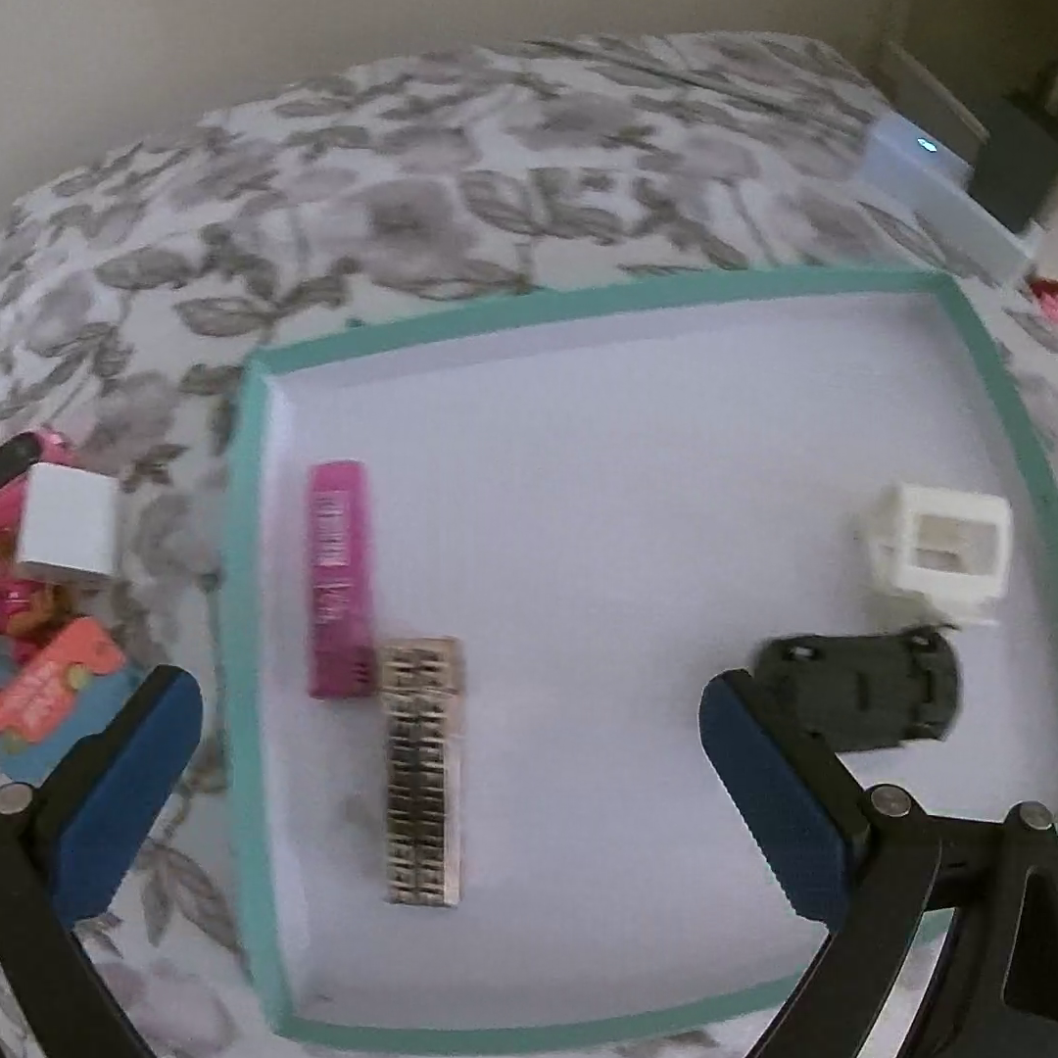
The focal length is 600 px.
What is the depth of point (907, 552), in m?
0.146
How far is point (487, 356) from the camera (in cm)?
22.5
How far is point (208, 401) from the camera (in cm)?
25.1
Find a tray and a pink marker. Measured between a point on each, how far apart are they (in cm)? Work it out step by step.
Tray: pixel (622, 487), depth: about 20.0 cm
Pink marker: pixel (339, 496), depth: about 20.4 cm
Gap across the image: about 9.7 cm
Depth gap = 20.4 - 20.0 = 0.4 cm
Distance = sqrt(gap across the image^2 + depth gap^2) = sqrt(9.7^2 + 0.4^2) = 9.7 cm
